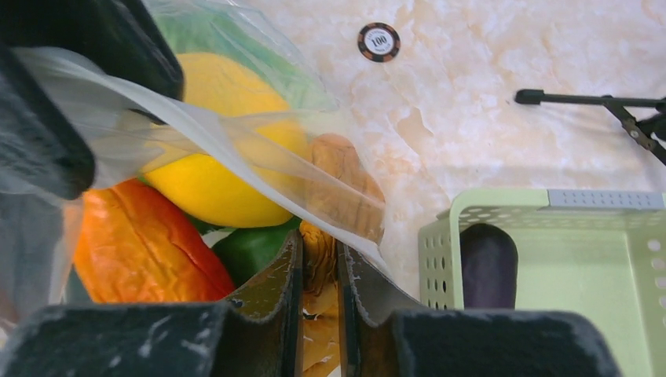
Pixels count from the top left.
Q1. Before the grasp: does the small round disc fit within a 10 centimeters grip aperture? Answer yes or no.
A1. Yes.

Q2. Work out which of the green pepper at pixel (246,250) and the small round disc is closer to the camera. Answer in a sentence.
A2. The green pepper is in front.

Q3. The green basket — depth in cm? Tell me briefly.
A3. Roughly 29.2 centimeters.

